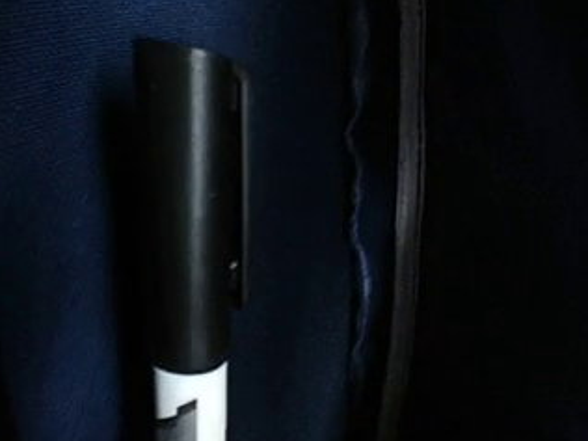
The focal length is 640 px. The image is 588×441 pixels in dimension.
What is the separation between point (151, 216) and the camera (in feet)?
0.242

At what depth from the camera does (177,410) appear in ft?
0.262

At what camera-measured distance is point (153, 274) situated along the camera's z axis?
0.076 meters

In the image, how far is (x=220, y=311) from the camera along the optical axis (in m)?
0.079

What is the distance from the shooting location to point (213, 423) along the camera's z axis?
82mm

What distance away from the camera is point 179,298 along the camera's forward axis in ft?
0.250
